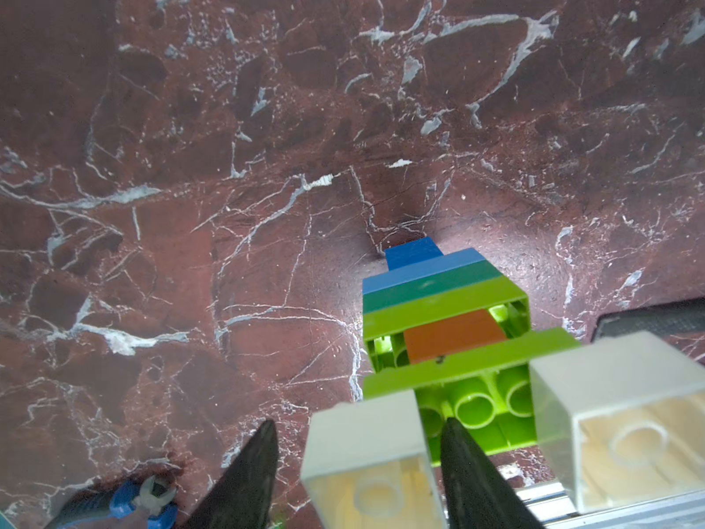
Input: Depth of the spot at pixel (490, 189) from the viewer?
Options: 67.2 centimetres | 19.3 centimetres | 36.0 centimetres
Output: 19.3 centimetres
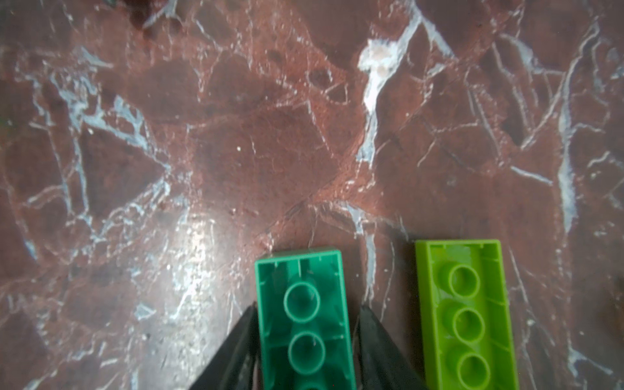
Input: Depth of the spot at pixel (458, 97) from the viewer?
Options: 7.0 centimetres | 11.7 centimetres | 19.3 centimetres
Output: 11.7 centimetres
